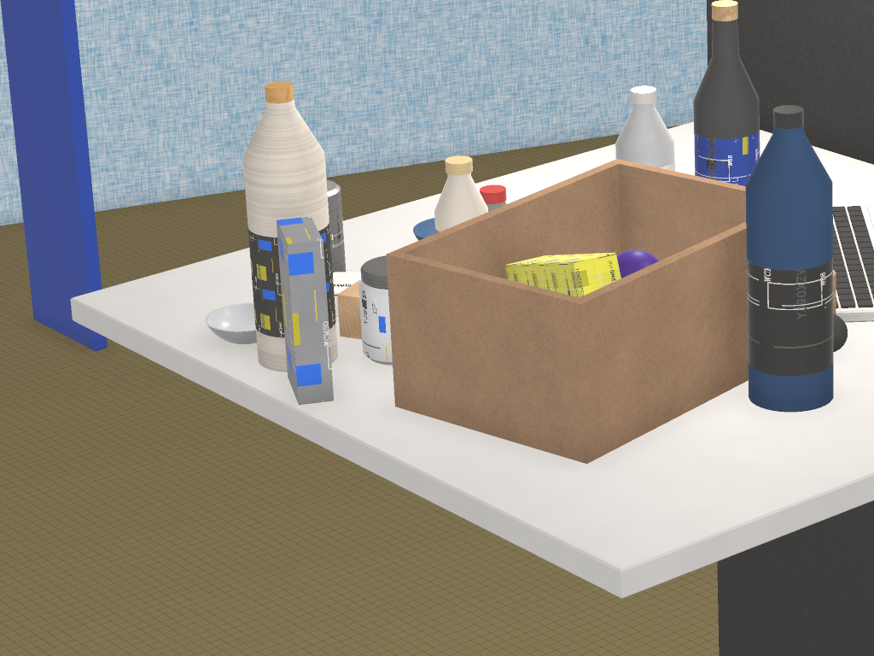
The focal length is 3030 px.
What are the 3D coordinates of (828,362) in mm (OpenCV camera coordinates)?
(403, 36, 3115)

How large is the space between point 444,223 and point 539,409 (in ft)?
1.224

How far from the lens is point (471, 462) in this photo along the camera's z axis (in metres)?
3.035

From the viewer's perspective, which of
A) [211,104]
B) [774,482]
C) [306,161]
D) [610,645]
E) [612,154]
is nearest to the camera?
[774,482]

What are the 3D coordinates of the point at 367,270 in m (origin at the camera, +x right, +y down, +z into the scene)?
(-0.075, -0.062, 3.277)

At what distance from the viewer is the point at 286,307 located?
321.0cm

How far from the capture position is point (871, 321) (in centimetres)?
334.4

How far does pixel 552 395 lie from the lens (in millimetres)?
3021

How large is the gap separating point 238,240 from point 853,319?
10.863ft

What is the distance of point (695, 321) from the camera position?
10.193 feet

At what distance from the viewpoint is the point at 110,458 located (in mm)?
5442

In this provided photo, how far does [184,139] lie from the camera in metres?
6.770

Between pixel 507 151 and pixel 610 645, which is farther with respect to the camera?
pixel 507 151

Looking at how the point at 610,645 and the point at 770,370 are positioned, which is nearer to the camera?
the point at 770,370

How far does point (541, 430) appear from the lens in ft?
9.995

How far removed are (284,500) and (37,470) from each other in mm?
488

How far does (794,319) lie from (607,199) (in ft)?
1.179
